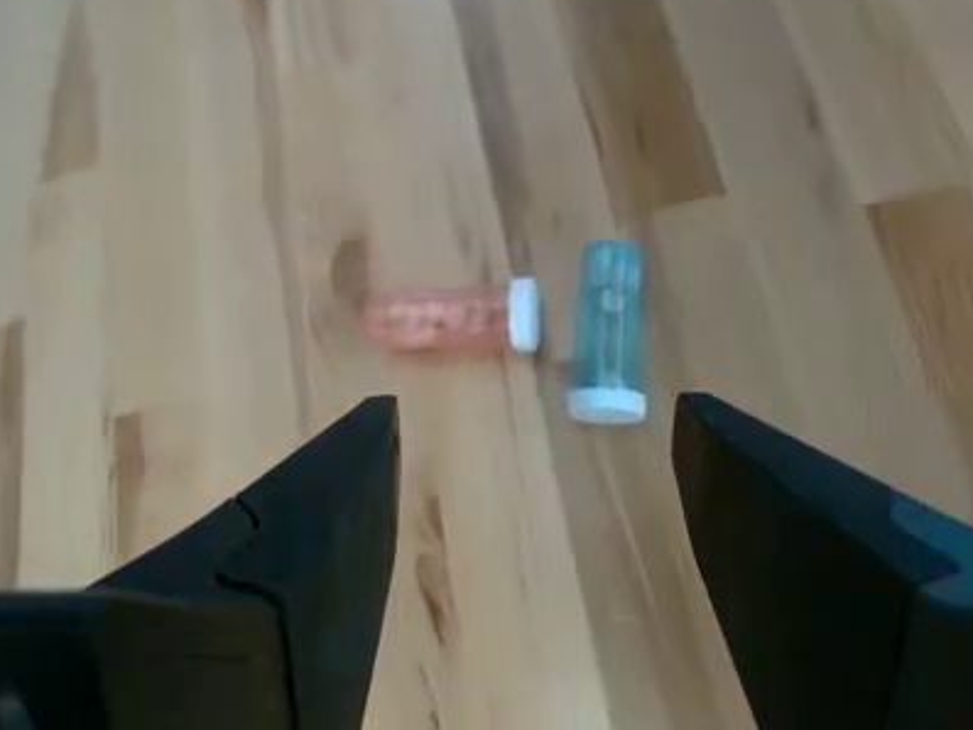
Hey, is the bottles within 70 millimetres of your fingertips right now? No.
